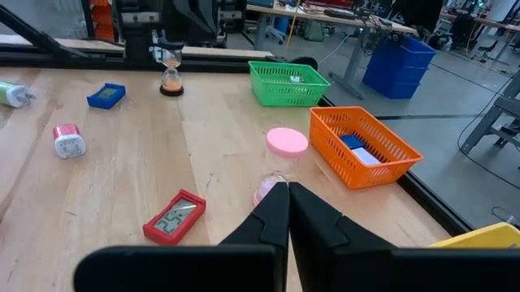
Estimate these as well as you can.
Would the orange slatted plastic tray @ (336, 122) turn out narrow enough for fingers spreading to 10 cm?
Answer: No.
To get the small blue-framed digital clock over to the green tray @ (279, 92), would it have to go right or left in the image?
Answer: Right.
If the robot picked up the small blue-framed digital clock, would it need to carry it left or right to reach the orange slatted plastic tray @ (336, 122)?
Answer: Right.
